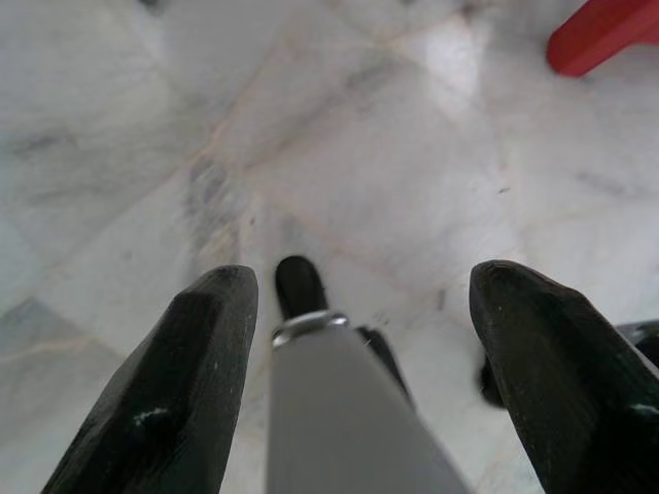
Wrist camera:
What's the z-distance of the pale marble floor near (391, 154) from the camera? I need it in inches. 26.2
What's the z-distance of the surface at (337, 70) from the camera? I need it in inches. 26.1
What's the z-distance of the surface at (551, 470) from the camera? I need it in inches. 2.8
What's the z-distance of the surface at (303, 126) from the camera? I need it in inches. 25.8
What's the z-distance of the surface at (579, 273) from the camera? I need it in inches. 26.6
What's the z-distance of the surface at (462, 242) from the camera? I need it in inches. 26.2
